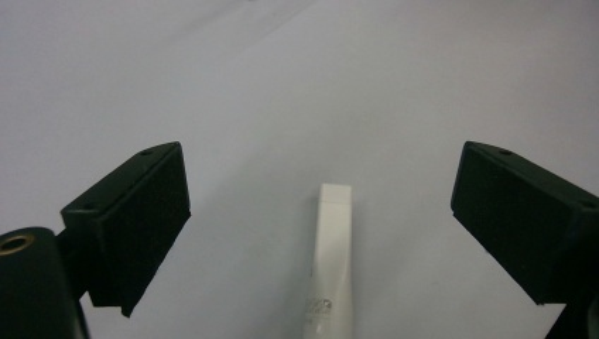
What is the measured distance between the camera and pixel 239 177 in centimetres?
20.5

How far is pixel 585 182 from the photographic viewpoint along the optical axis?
19.5 centimetres

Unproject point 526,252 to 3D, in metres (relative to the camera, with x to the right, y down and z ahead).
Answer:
(0.054, 0.019, 0.072)

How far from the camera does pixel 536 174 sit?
0.242 ft

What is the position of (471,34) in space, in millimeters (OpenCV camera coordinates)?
(145, -114, 257)

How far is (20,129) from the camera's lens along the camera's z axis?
22.7cm

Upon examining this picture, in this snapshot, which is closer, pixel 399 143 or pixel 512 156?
pixel 512 156

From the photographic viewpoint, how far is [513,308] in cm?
16.4

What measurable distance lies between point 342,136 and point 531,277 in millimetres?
156

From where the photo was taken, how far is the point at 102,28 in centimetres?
27.7

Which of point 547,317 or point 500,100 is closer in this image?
point 547,317

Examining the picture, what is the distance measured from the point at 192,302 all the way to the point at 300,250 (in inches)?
2.61

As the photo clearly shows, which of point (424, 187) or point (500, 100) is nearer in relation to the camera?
point (424, 187)

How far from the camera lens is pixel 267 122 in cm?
22.4

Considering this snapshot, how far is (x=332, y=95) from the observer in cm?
23.4

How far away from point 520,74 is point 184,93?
0.26 meters

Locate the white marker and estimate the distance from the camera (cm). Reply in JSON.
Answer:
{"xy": [332, 260], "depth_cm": 15.8}

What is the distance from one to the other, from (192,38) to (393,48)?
172 mm
